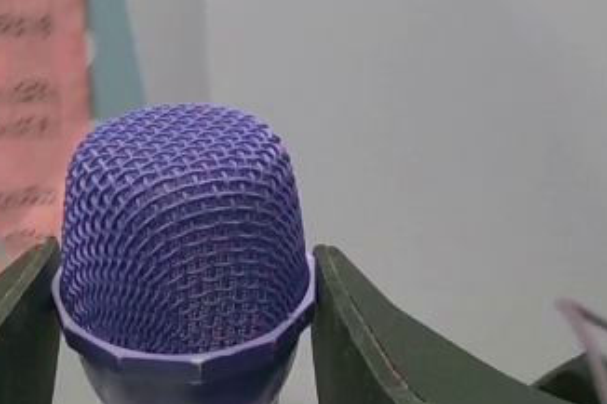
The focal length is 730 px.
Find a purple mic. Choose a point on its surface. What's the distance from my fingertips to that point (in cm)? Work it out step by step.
Where the fingertips would meet: pixel (187, 263), depth ≈ 14.9 cm
Purple mic: pixel (183, 287), depth ≈ 12.0 cm
Forward = object depth - fingertip depth = 12.0 - 14.9 = -2.9 cm
Right of the fingertips ≈ 0.1 cm
Down from the fingertips ≈ 0.0 cm
Total distance = √(forward² + right² + down²) = √((-2.9)² + 0.1² + 0.0²) = 2.9 cm
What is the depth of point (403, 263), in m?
0.862
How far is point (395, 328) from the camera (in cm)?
9.9
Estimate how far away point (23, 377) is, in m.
0.115
